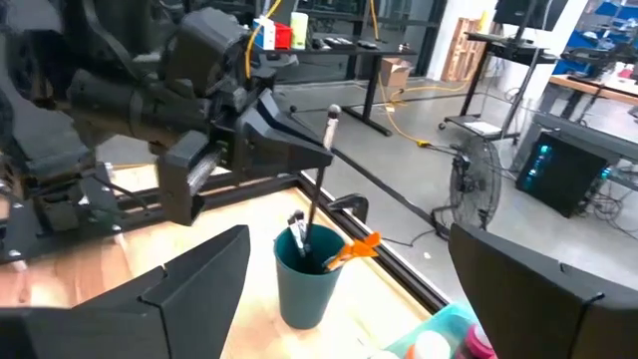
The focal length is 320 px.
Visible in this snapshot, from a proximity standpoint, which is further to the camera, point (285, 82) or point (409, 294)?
point (285, 82)

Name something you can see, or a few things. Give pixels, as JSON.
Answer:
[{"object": "dark cup", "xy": [308, 274]}, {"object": "paintbrush", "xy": [318, 189]}]

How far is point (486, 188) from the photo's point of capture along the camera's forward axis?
5.670 ft

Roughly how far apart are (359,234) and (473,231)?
1.456 ft

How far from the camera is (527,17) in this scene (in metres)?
2.633

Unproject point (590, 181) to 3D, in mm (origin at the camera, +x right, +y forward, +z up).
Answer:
(1810, 2175, -14)

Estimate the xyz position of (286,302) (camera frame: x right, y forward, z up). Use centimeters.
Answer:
(-4.4, 36.2, -13.8)

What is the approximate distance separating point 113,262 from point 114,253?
0.053 feet

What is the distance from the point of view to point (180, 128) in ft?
0.749

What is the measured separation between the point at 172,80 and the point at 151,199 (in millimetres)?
366

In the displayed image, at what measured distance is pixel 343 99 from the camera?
153.25 inches

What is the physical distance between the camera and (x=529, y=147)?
2.655 m

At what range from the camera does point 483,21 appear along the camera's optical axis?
3124 mm

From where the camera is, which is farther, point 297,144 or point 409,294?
point 409,294

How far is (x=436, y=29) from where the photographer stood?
473.5 centimetres

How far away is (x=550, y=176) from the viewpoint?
2.388m

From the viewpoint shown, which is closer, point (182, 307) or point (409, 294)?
point (182, 307)
